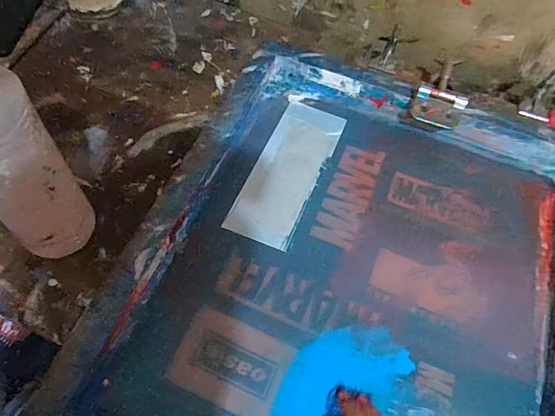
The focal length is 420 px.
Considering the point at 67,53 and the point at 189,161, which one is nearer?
the point at 189,161

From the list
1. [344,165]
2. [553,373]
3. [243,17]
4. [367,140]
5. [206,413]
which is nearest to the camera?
[206,413]

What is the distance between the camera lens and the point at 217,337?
41.1cm

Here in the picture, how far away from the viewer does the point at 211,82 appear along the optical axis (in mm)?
602

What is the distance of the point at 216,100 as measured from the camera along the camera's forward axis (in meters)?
0.588

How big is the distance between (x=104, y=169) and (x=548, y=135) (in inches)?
21.83

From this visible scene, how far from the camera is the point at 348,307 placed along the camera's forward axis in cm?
44.8

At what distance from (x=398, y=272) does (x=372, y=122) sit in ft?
0.739

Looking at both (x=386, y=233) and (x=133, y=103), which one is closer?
(x=386, y=233)

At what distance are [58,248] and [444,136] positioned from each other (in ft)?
1.643

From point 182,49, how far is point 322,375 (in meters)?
0.499

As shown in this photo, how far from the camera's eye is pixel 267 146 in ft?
1.792

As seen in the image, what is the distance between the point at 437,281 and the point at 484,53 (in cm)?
36.6

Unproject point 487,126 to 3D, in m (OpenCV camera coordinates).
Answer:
(0.266, -0.103, 0.566)

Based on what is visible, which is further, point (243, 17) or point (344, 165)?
point (243, 17)

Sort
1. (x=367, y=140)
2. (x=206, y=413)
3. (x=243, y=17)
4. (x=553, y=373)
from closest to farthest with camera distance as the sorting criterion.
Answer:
(x=206, y=413), (x=553, y=373), (x=367, y=140), (x=243, y=17)

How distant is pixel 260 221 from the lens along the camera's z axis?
0.485 metres

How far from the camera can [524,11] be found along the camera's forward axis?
58.5 cm

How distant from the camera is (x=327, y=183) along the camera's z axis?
1.726 feet

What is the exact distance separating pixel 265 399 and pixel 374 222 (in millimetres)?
234

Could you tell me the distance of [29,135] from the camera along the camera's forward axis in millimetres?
310

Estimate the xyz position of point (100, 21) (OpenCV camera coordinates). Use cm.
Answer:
(-27.7, -29.1, 63.7)

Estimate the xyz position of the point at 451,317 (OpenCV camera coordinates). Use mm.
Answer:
(180, 116, 453)
